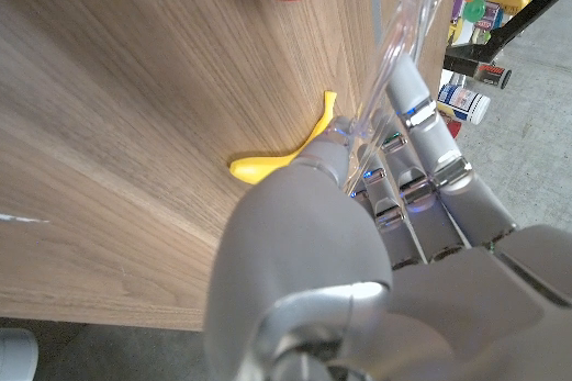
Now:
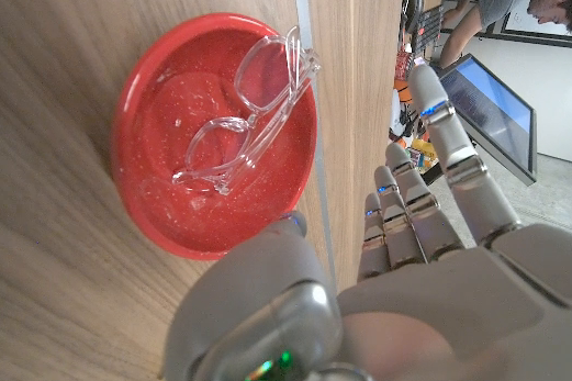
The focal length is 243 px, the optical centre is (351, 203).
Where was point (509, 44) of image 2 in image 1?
out of view
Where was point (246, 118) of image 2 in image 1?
out of view
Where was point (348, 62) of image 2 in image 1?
out of view
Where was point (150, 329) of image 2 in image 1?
[210, 107]
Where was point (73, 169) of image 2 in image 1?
out of view
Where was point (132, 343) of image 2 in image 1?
[196, 113]
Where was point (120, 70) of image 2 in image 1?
out of view
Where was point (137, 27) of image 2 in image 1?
out of view
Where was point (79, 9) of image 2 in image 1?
out of view
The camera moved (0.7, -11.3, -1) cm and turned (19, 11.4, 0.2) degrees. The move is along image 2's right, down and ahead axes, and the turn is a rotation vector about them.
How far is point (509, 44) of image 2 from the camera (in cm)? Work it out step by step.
In image 1: out of view, so can't triangulate
Depth ≈ 173.3 cm
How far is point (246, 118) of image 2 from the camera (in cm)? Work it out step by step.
In image 1: out of view, so can't triangulate
Depth ≈ 23.0 cm
